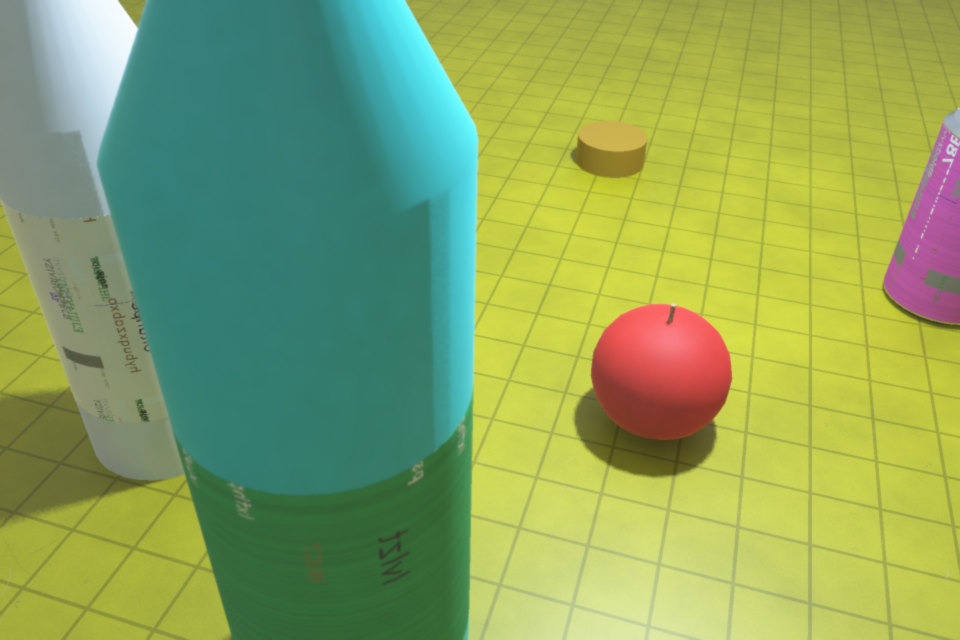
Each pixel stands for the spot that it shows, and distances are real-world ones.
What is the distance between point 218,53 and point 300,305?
5.2cm

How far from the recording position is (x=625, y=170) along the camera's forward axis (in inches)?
26.50

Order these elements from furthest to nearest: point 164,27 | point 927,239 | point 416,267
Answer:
point 927,239 > point 416,267 > point 164,27

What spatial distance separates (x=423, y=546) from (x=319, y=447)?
2.32 inches

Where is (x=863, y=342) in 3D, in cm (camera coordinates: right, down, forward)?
(23.4, 1.4, 51.6)

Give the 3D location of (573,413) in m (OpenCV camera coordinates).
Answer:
(0.051, 0.051, 0.462)

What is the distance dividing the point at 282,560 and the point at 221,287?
0.301ft

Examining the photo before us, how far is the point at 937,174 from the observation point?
49.3cm

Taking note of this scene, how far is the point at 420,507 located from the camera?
0.235 metres

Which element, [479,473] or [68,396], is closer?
[479,473]

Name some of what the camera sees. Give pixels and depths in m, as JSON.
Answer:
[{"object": "cylinder", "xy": [611, 149], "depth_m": 0.664}]

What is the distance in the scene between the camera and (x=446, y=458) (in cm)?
23.5

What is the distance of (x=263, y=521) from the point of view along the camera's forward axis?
8.78 inches

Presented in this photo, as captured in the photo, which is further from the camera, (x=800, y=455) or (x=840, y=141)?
(x=840, y=141)

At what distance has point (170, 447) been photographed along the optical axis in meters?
0.409

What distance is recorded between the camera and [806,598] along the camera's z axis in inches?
14.66

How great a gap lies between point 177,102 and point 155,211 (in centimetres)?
2.2

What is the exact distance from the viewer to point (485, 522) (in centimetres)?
40.2
